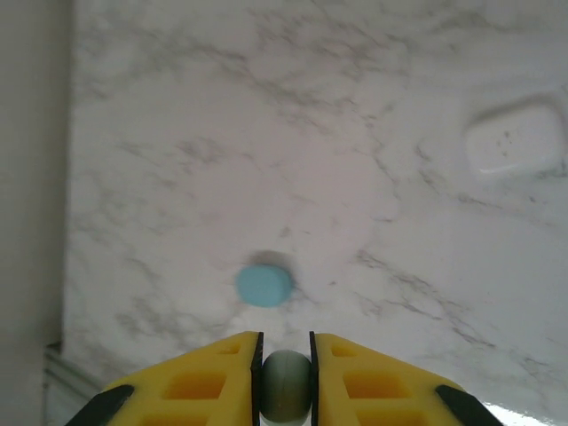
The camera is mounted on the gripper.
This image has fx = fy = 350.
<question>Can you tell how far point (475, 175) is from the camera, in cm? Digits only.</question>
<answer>26.6</answer>
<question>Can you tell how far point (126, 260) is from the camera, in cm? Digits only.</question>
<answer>51.3</answer>
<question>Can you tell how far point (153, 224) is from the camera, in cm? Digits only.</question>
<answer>47.8</answer>
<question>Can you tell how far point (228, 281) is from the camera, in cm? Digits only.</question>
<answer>40.4</answer>
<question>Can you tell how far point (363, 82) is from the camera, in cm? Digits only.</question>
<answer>31.5</answer>
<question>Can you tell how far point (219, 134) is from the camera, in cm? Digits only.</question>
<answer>41.1</answer>
